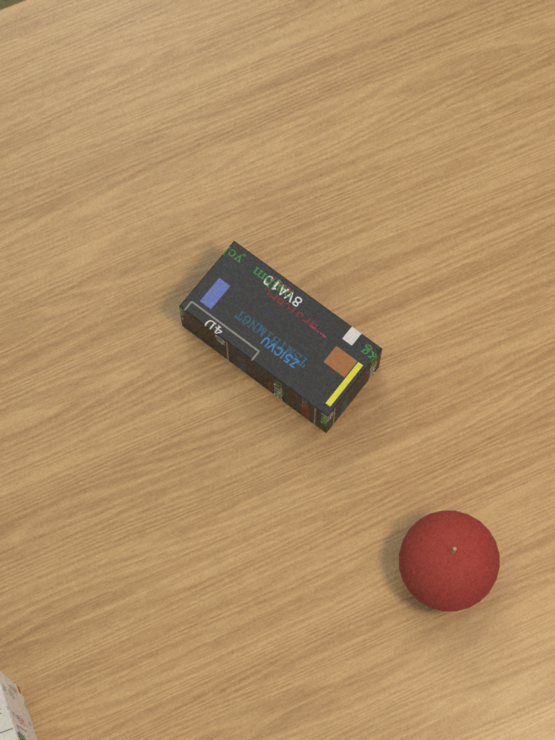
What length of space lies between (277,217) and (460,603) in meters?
0.334

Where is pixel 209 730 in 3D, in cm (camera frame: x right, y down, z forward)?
(-4.8, 25.4, 122.7)

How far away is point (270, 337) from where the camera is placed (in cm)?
126.3

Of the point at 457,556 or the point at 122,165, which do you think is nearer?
the point at 457,556

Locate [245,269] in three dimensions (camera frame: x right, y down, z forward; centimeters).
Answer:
(-2.4, -7.3, 127.9)

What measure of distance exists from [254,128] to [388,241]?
0.140 m

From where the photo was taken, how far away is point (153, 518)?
4.173 ft

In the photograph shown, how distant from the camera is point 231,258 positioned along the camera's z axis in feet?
4.204

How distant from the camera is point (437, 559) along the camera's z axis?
119.8 cm

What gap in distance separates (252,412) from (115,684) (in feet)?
0.728

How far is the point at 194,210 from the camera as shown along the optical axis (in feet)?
4.407

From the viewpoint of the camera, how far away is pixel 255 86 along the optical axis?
1374 millimetres

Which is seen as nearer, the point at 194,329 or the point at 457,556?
the point at 457,556

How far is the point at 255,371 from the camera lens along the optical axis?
1.278 meters

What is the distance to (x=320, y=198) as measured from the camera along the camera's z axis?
4.416 ft

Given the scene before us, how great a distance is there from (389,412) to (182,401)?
15.4cm

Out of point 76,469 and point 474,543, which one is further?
point 76,469
